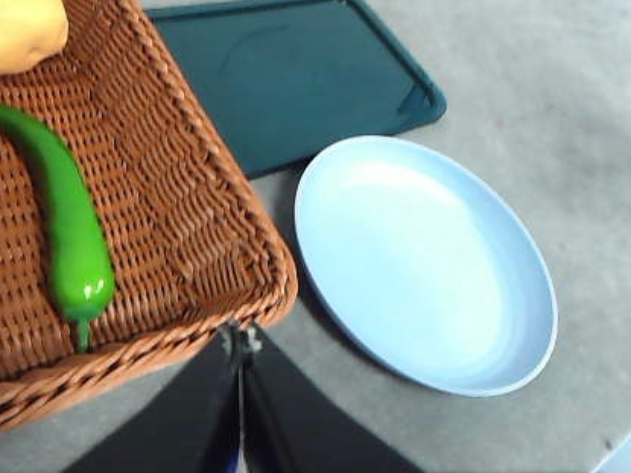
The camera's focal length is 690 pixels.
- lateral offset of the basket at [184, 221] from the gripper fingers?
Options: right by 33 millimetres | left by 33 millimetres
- left by 33 millimetres
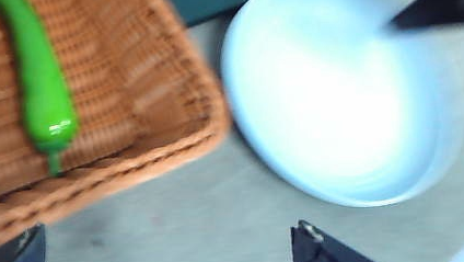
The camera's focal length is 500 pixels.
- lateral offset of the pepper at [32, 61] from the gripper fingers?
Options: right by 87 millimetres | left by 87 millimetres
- left by 87 millimetres
